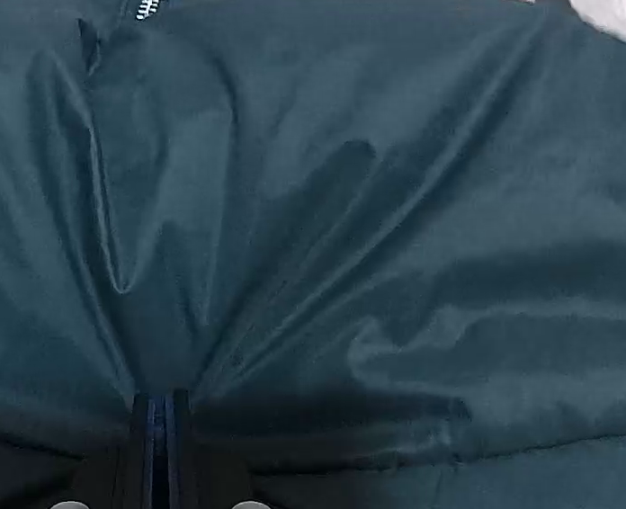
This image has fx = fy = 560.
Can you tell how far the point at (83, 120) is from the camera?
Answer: 12.2cm
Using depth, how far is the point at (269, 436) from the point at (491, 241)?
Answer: 7.3cm
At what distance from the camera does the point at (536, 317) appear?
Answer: 13.9cm
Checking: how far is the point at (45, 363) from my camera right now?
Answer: 10.8cm
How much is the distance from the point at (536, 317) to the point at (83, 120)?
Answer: 12.7cm
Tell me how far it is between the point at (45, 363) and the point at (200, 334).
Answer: 3.5cm
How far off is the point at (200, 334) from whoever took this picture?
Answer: 12.0cm
